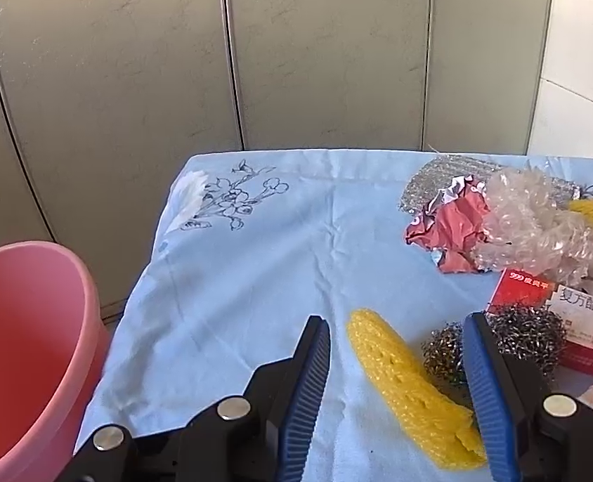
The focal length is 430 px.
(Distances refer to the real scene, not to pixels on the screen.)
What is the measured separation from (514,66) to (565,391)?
935 mm

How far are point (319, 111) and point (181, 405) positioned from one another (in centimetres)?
66.5

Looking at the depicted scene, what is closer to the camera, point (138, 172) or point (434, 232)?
point (434, 232)

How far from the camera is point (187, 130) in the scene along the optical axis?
0.710m

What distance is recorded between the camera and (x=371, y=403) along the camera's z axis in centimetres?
20.1

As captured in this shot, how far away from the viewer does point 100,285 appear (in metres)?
0.808

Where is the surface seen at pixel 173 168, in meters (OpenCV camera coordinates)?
(-0.221, -0.122, 0.740)

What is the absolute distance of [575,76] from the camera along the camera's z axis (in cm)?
82.7

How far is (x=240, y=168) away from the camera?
1.169 ft

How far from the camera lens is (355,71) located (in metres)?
0.755

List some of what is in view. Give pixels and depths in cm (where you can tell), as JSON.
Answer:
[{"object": "red-white box", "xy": [588, 319], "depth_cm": 18.8}, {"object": "yellow foam net", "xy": [410, 395]}, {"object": "steel scourer", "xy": [526, 339], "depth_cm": 16.6}, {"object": "light blue cloth", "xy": [277, 276], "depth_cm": 27.6}]

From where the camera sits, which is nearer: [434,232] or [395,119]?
[434,232]

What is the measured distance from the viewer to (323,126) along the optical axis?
80.2 cm

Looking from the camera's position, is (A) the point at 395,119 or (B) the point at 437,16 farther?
(A) the point at 395,119

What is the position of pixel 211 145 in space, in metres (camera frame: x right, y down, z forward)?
(-0.154, -0.163, 0.743)

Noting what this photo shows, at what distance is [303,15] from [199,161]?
1.408 feet

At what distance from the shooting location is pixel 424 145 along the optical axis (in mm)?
921

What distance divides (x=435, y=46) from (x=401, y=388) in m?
0.799
